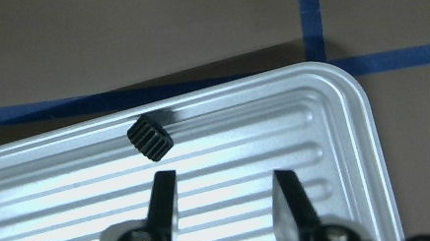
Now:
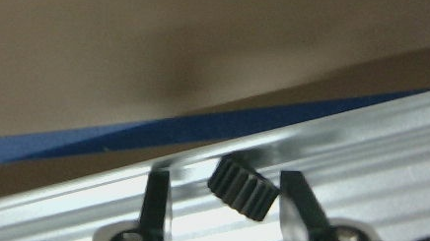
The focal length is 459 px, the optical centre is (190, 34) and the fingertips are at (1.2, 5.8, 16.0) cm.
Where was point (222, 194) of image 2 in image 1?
[136, 143]
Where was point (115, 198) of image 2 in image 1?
[63, 150]
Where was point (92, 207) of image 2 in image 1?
[46, 157]
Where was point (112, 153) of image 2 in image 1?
[58, 119]
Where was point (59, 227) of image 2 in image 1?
[23, 173]
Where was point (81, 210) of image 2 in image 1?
[39, 159]
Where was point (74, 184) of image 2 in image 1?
[34, 139]
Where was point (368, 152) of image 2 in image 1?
[232, 114]
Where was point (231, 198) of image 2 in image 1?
[140, 145]
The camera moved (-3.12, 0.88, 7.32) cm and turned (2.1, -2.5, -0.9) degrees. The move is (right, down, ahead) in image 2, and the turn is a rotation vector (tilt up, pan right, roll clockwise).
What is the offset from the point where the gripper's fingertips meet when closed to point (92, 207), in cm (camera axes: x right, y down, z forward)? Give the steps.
Same point in image 1: (46, 157)
Lens distortion: small
Corrected for the turn = (46, 157) rotated by (-2.1, 2.5, 0.9) degrees = (64, 171)
Disparity in y = 171 - 207 = -36 px
Pixels from centre = 171 - 34 = 137 px
Depth = (focal length * move down - pixels from centre * move ahead) / disparity = (459 * 0.88 - 137 * 7.32) / (-36) = (403.92 - 1002.84) / (-36) = -598.92 / (-36) = 16.6 cm
Right of the camera = (x - centre x) * depth / focal length = (92 - 190) * 16.6 / 459 = -3.5 cm
Down from the camera = (y - centre y) * depth / focal length = (207 - 34) * 16.6 / 459 = 6.3 cm
Offset = (right, down, depth) - fingertips = (-3.5, 6.3, 16.6) - (1.2, 5.8, 16.0) = (-4.7, 0.5, 0.6) cm
Between the fingers? maybe
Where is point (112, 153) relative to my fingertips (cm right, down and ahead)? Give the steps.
Same point in image 1: (58, 119)
Lens distortion: small
Corrected for the turn = (58, 119) rotated by (-2.1, 2.5, 0.9) degrees = (77, 134)
Disparity in x = 77 - 112 = -35 px
Pixels from centre = 77 - 190 = -113 px
Depth = (focal length * move right - pixels from centre * move ahead) / disparity = (459 * (-3.12) - (-113) * 7.32) / (-35) = (-1432.08 - (-827.16)) / (-35) = -604.92 / (-35) = 17.3 cm
Right of the camera = (x - centre x) * depth / focal length = (112 - 190) * 17.3 / 459 = -2.9 cm
Down from the camera = (y - centre y) * depth / focal length = (153 - 34) * 17.3 / 459 = 4.5 cm
Offset = (right, down, depth) - fingertips = (-2.9, 4.5, 17.3) - (1.2, 5.8, 16.0) = (-4.1, -1.3, 1.3) cm
Between the fingers? maybe
